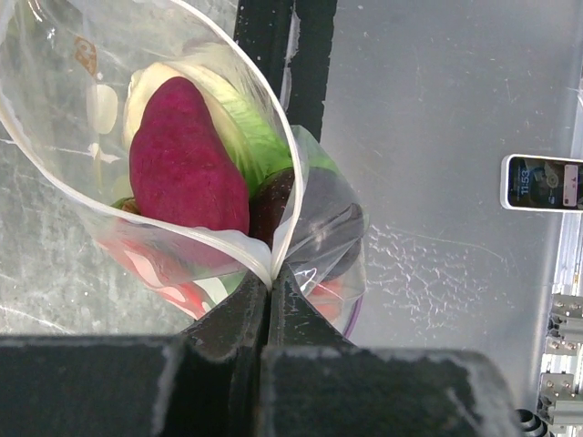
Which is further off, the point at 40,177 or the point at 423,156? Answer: The point at 423,156.
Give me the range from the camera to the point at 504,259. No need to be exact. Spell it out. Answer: Fifty-five centimetres.
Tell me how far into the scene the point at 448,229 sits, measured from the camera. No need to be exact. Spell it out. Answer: Fifty-three centimetres.
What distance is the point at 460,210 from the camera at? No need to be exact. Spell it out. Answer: Fifty-three centimetres.
